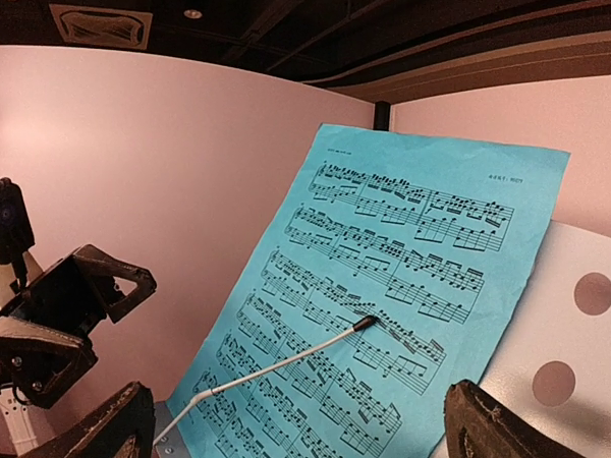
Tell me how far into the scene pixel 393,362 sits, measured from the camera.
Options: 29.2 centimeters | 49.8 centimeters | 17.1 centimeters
17.1 centimeters

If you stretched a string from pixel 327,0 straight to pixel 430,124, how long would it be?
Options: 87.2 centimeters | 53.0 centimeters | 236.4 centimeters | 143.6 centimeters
236.4 centimeters

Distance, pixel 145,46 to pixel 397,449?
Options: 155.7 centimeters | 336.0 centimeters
336.0 centimeters

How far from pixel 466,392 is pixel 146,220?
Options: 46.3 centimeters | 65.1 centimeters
65.1 centimeters

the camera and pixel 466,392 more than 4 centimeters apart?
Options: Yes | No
Yes

